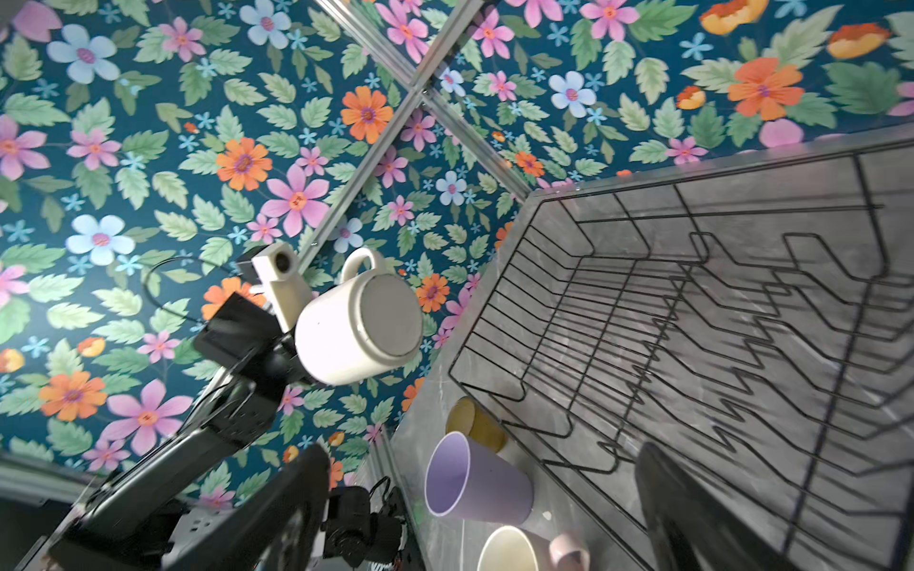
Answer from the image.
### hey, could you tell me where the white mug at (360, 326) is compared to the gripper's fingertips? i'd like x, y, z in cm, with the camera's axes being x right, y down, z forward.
(-8.7, -1.6, 15.3)

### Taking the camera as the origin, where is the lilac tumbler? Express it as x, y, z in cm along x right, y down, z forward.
(0.7, 23.0, 37.3)

